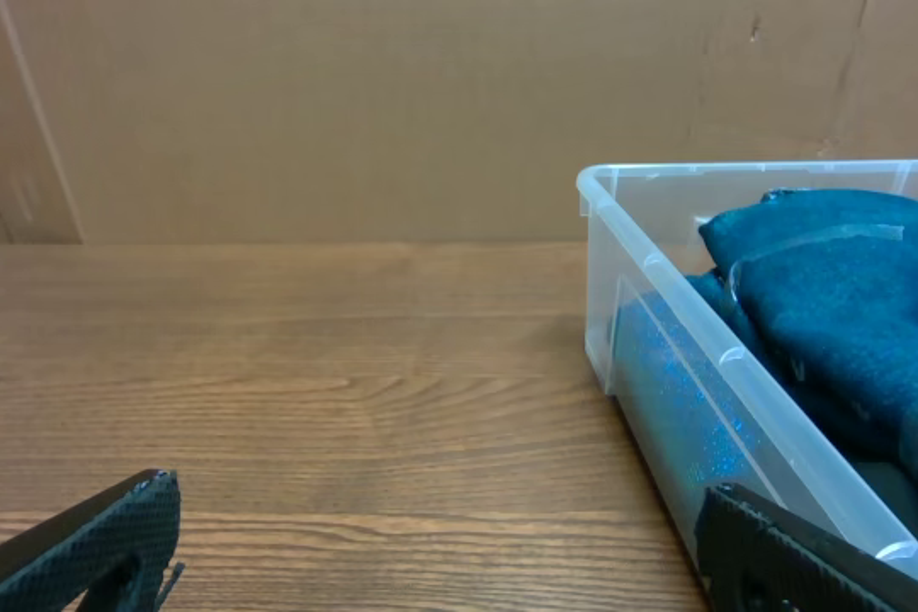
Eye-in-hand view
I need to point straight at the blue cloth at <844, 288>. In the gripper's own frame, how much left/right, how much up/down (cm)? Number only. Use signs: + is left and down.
(-20.4, 4.2)
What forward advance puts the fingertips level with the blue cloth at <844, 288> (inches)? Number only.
7.3
